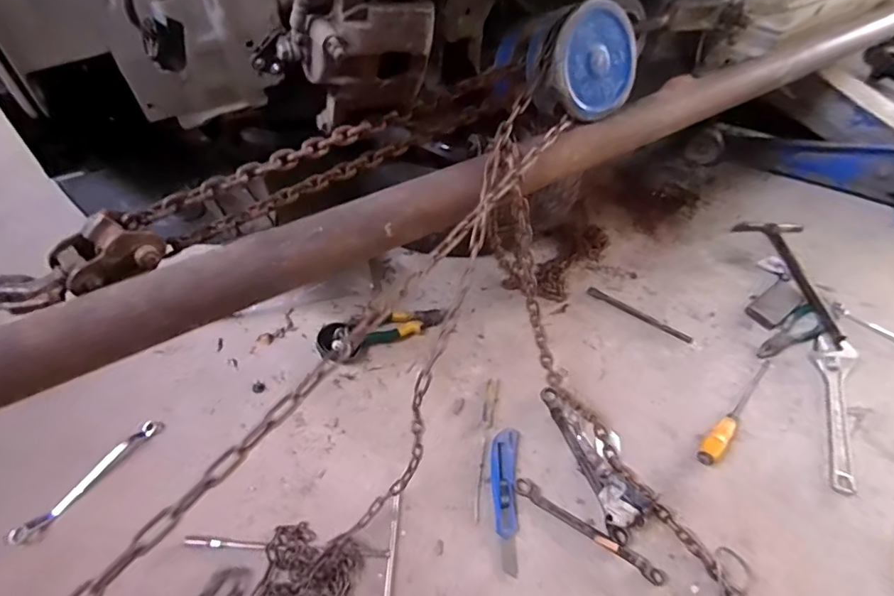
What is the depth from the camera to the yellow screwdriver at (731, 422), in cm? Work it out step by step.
Edges: (767, 359), (703, 464)
Actual size across the view ~ 20.6 cm
Apparent size = sqrt((767 - 703)**2 + (464 - 359)**2) = 123 px
Focal length ~ 490 px
Distance = focal length * actual size / apparent size = 490 * 20.6 / 123 = 82.1 cm
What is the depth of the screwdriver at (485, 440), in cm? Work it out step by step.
Edges: (495, 378), (474, 521)
Actual size across the view ~ 22.9 cm
Apparent size = sqrt((495 - 474)**2 + (521 - 378)**2) = 145 px
Distance = focal length * actual size / apparent size = 490 * 22.9 / 145 = 77.4 cm
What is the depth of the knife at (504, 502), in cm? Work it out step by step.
Edges: (505, 428), (504, 571)
Actual size across the view ~ 21.5 cm
Apparent size = sqrt((505 - 504)**2 + (571 - 428)**2) = 143 px
Distance = focal length * actual size / apparent size = 490 * 21.5 / 143 = 73.7 cm
